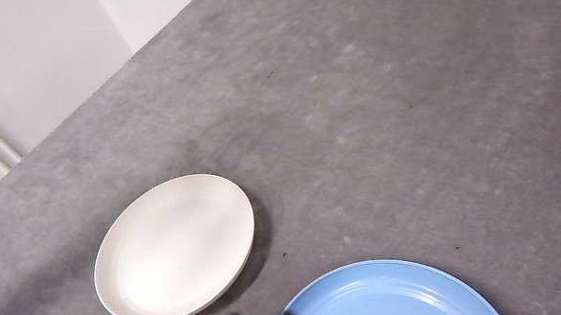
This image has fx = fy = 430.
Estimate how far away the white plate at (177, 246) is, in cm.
47.1
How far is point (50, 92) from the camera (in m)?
1.348
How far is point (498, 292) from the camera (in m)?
0.367
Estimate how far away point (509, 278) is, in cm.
36.9
